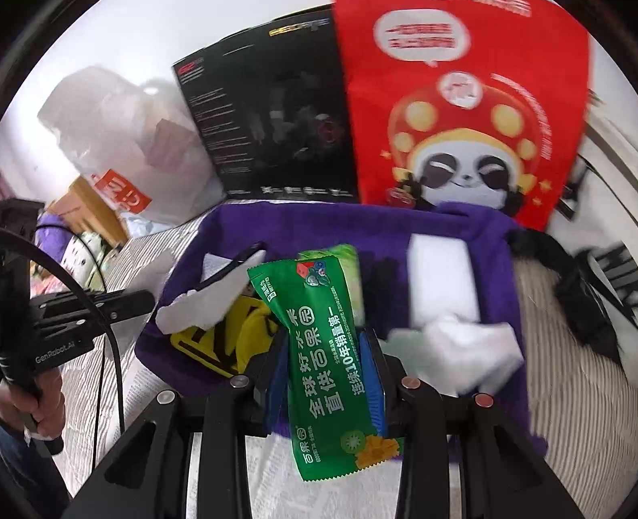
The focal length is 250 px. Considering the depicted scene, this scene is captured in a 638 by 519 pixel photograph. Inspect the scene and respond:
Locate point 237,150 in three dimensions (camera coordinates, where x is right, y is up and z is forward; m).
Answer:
(-0.106, 0.143, 0.289)

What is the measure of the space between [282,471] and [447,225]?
10.06 inches

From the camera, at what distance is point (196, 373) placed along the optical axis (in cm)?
17.9

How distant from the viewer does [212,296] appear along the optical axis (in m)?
0.197

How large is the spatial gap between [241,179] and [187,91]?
0.152 meters

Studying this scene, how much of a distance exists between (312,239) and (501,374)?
21.5cm

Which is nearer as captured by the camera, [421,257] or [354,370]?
[354,370]

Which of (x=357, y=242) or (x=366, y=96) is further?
(x=357, y=242)

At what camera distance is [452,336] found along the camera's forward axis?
131 mm

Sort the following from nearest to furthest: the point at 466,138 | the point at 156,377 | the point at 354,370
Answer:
the point at 354,370 → the point at 466,138 → the point at 156,377

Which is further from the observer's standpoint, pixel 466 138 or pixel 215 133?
pixel 215 133

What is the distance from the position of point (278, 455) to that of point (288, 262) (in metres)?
0.146

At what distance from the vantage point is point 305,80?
0.642ft

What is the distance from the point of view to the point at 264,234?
0.910ft

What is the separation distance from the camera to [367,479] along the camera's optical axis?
119 mm

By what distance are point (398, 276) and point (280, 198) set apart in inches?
7.86

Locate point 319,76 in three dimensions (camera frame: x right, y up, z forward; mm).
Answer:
(-1, 174, 188)

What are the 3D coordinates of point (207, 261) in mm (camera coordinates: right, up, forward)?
(-129, -2, 267)

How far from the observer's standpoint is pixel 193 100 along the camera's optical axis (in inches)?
9.28

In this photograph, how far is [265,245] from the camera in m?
0.273

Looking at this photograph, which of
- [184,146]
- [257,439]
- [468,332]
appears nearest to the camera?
[468,332]

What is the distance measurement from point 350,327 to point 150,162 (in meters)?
0.323

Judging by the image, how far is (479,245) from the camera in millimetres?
201
